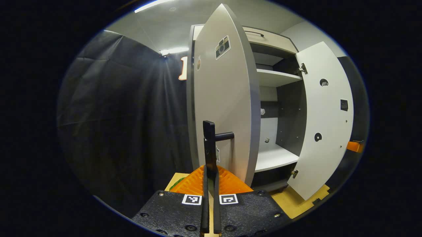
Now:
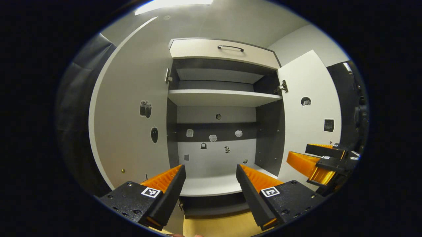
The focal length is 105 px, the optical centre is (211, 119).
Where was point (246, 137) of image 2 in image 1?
[269, 116]
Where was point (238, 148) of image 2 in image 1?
[262, 126]
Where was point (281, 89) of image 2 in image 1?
[301, 71]
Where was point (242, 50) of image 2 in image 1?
[262, 35]
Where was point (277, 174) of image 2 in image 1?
[298, 154]
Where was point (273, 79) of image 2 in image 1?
[290, 62]
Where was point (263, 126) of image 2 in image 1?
[284, 105]
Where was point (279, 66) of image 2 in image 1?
[297, 51]
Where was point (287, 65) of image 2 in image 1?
[304, 51]
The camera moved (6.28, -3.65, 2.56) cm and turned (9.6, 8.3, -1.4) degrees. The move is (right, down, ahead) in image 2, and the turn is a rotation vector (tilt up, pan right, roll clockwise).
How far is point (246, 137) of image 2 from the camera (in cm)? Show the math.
Match in image 1: (269, 116)
Lens distortion: too large to triangulate
Estimated depth ≈ 64.2 cm
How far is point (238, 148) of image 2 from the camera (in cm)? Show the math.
Match in image 1: (262, 126)
Lens distortion: too large to triangulate
Estimated depth ≈ 63.6 cm
